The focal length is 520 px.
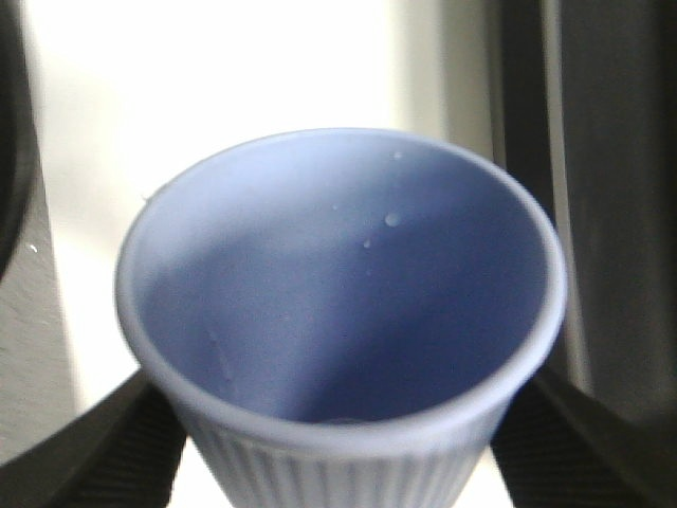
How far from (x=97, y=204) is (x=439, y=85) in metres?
0.258

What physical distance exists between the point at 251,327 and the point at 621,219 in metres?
0.246

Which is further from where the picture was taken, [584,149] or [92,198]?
[92,198]

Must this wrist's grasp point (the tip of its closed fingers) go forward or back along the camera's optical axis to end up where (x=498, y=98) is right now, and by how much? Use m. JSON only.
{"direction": "forward", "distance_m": 0.159}

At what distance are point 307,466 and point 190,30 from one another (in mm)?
349

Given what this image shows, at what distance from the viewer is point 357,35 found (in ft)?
1.110

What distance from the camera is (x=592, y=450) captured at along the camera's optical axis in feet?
0.239

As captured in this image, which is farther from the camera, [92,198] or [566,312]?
[92,198]

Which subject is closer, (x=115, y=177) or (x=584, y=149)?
(x=584, y=149)

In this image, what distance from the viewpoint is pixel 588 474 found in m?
0.073

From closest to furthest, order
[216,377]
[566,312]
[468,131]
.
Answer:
[216,377]
[566,312]
[468,131]

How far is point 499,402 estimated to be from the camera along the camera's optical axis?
0.072 meters

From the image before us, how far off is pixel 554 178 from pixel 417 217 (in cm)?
18.0

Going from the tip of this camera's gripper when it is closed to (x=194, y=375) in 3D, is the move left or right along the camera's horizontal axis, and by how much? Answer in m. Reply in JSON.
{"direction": "left", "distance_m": 0.032}

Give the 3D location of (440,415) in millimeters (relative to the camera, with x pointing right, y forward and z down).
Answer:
(13, 67, 22)

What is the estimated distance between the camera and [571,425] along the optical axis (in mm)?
79

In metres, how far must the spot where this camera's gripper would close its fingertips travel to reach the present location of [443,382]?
0.028

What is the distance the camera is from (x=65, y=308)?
0.373 metres

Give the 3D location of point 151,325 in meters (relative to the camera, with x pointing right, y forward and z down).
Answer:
(-0.033, 0.091, 0.014)

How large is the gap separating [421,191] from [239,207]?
0.041 metres

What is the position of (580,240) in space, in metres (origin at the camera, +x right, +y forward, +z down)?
(0.134, 0.293, -0.001)

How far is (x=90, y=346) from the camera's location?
1.288ft

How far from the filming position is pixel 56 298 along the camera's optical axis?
36.6 centimetres

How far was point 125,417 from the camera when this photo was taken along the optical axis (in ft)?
0.277

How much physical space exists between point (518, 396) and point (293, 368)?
0.219 feet

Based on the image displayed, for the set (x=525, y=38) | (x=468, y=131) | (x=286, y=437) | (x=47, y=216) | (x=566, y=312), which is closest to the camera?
(x=286, y=437)

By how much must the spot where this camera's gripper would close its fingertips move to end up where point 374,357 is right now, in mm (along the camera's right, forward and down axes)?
(8, 29, 0)
